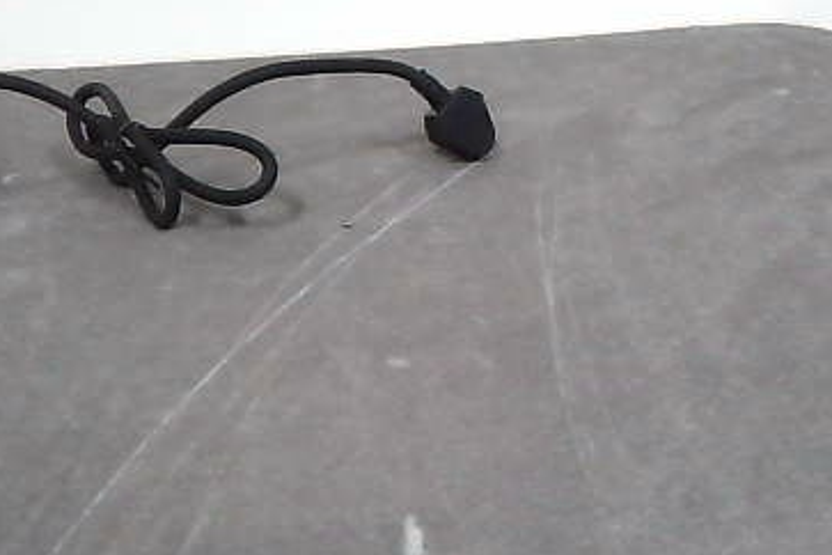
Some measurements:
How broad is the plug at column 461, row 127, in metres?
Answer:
That'd be about 0.034 m.
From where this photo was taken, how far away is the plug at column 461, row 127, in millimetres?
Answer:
I'd say 549 mm.
